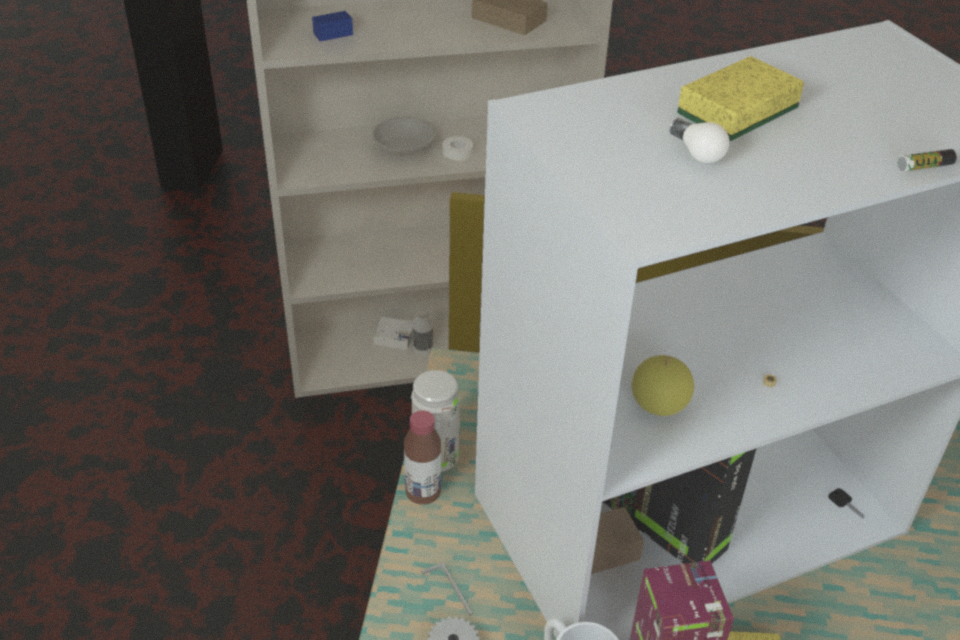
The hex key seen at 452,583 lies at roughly 1.29 meters from the camera.
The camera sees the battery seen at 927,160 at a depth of 0.95 meters.
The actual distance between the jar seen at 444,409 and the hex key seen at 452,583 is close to 0.21 meters.
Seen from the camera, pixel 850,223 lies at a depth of 1.32 meters.
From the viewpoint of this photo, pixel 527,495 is 1.21 meters away.
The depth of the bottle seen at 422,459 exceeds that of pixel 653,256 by 0.48 meters.
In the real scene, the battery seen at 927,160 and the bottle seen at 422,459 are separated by 0.68 meters, point to point.
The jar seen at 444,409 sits 1.35 meters from the camera.
